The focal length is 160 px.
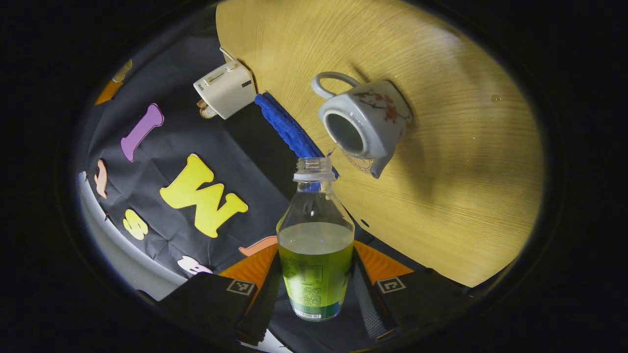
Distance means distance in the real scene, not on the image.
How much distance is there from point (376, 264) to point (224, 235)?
65.2 centimetres

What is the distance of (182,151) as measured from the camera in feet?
1.45

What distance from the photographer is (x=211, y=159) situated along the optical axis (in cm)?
47.9

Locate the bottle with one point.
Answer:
(316, 245)

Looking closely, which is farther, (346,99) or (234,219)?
(234,219)

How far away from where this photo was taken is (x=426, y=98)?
3.07 inches

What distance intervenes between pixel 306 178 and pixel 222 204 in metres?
0.54

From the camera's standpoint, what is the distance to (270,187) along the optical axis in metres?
0.55

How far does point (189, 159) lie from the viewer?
456 mm

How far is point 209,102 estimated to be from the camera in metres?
0.28

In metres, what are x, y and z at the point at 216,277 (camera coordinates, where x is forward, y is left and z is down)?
(0.062, 0.057, 0.066)

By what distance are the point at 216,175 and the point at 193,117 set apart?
0.968 ft

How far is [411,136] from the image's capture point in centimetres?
12.3

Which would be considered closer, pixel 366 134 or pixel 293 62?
pixel 366 134

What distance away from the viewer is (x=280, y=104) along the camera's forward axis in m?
0.33

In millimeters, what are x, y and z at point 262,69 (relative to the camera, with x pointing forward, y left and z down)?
(242, 106, -262)

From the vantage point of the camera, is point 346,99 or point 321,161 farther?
point 321,161

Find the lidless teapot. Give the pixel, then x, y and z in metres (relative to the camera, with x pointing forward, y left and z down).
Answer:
[365, 125], at (0.085, -0.031, -0.036)
